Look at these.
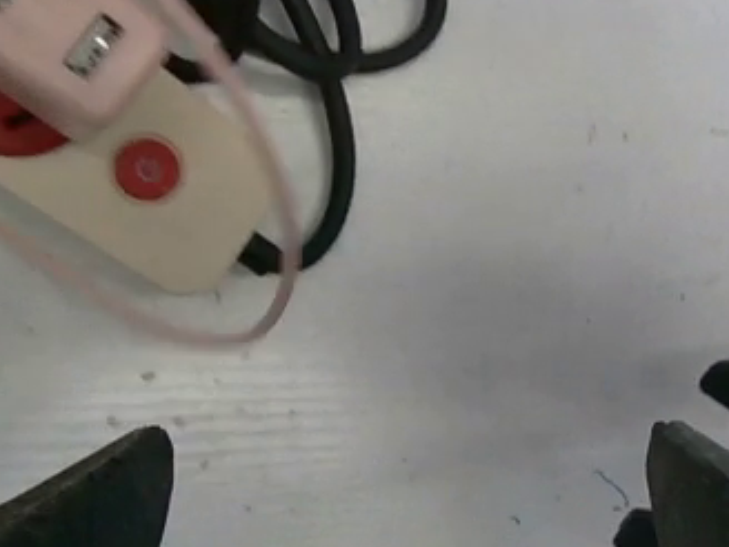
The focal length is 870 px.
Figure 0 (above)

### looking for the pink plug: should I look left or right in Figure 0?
left

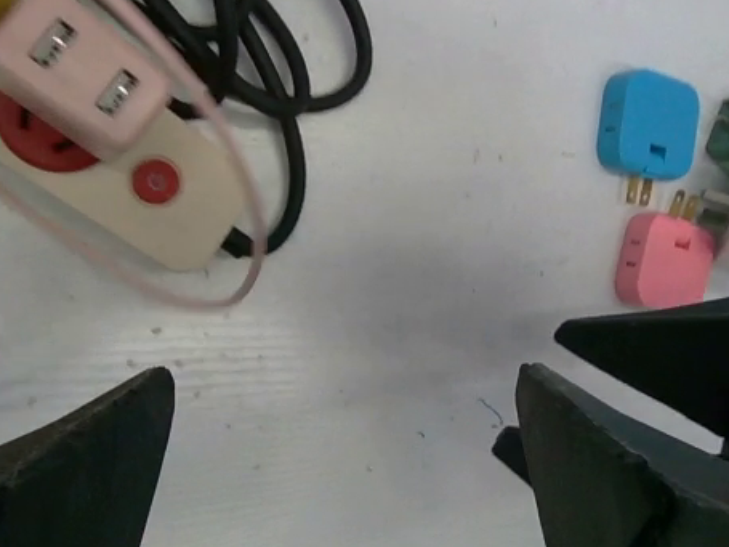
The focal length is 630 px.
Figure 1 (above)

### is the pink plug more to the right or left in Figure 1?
left

